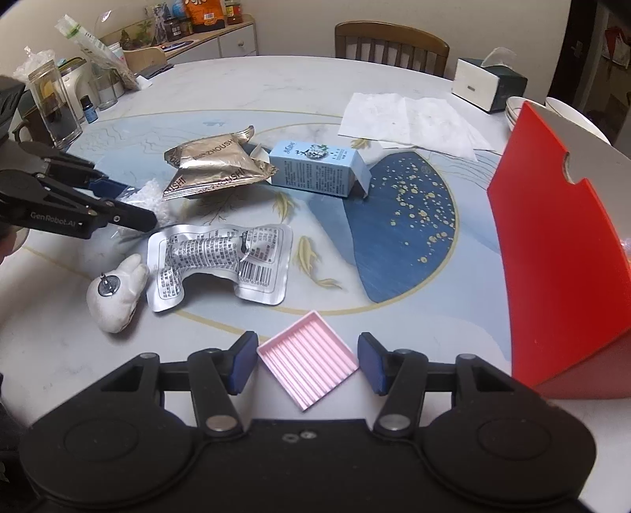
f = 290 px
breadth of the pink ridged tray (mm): 41
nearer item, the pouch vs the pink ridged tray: pink ridged tray
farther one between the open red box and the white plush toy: white plush toy
